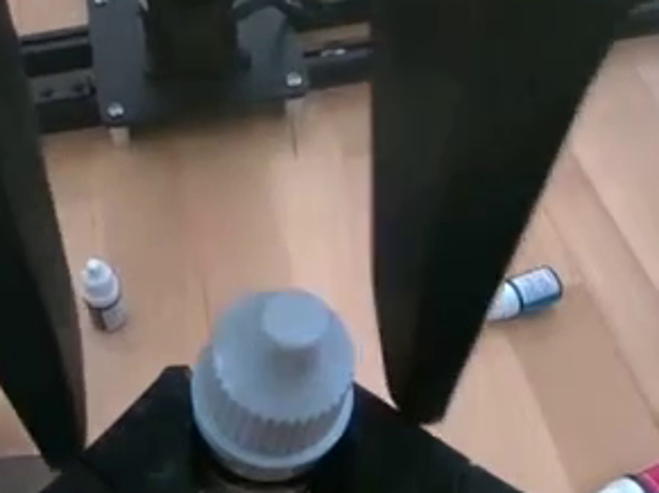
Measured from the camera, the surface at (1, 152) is 6.5 cm away.
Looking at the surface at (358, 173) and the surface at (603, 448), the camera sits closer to the surface at (603, 448).
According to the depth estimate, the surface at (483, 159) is 7.8 cm from the camera.
